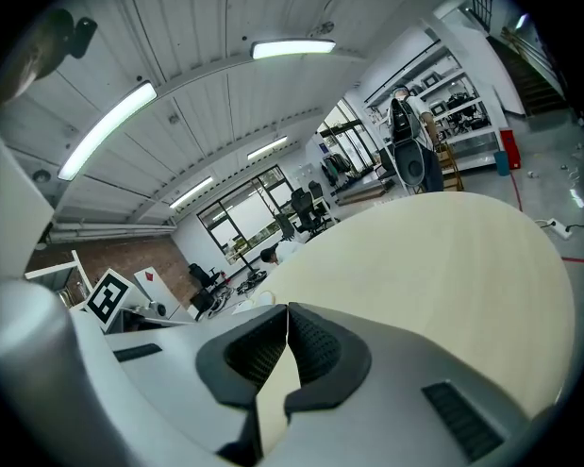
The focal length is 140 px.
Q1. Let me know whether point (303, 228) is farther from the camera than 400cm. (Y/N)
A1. N.

